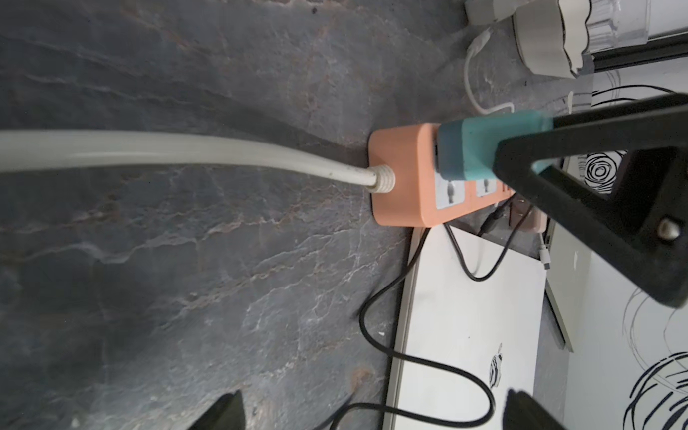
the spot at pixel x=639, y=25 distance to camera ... 0.41 meters
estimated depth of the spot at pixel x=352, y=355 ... 0.18 meters
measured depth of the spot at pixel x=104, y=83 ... 0.10 meters
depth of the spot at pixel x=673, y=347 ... 0.56 meters
